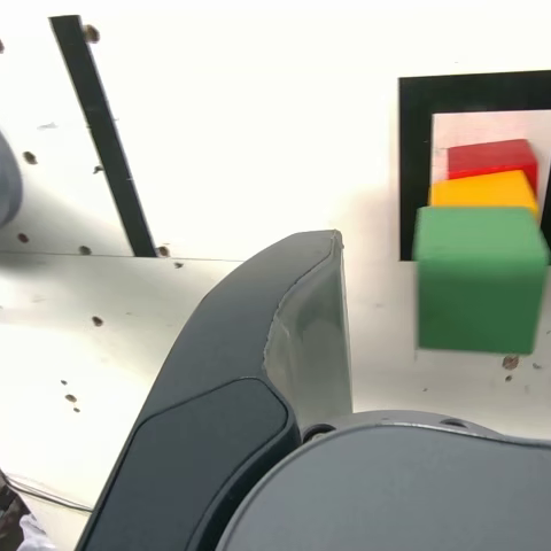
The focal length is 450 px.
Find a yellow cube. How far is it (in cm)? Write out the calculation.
Pixel: (502, 188)
Edges: (435, 183), (534, 195)
Span in the image = sqrt((534 - 435)^2 + (195 - 183)^2) = 100 px
True span: about 4.4 cm
Depth = focal length * true span / span in the image = 450 * 4.4 / 100 = 19.8 cm
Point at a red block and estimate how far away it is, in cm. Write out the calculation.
Pixel: (475, 160)
Edges: (448, 167), (536, 167)
Span in the image = 536 - 448 = 88 px
True span: about 3.9 cm
Depth = focal length * true span / span in the image = 450 * 3.9 / 88 = 19.9 cm
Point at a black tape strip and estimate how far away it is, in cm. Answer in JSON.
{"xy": [68, 25], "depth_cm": 24.5}
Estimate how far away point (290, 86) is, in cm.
23.9
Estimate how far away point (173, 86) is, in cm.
25.1
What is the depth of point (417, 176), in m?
0.25
